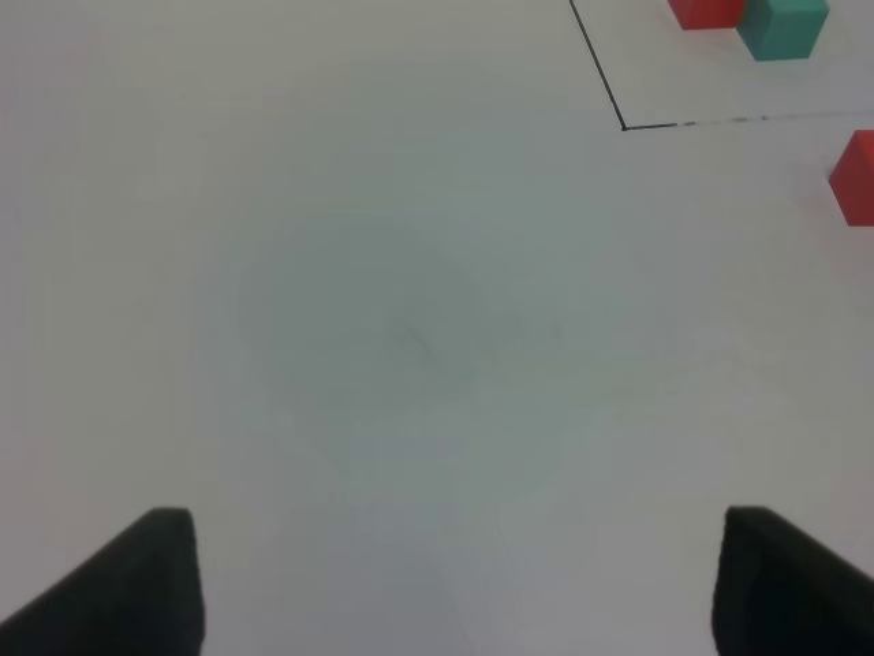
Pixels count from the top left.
teleop check: sideways distance from claw to the red block located at <851, 178>? (in centimeters) Roughly is fine.
right 23 centimeters
How far must I push the gripper forward so the fingertips line up with the red block located at <851, 178>? (in centimeters) Roughly is fine.
~37 centimeters
